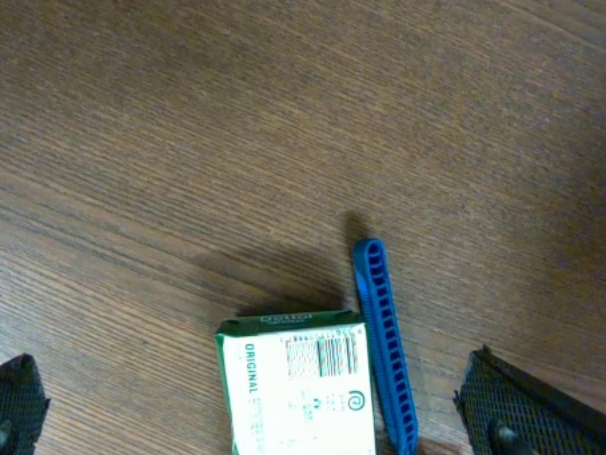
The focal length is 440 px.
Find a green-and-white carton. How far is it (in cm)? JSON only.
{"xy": [295, 371], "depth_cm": 15.4}
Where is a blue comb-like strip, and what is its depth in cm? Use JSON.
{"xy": [369, 250], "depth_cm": 17.5}
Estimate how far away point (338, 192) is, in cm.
18.1
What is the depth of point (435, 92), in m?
0.181
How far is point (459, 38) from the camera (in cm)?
18.0
